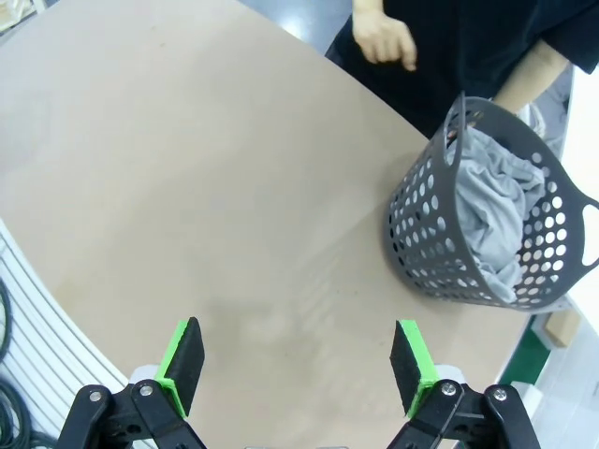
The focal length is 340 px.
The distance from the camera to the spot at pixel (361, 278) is 46.7 centimeters.
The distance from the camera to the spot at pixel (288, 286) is 44.5 centimeters.
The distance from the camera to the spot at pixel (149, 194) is 43.9 centimeters.
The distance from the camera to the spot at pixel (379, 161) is 51.9 centimeters.
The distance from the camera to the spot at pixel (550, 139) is 196.8 centimeters.
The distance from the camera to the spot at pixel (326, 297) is 45.1 centimeters.
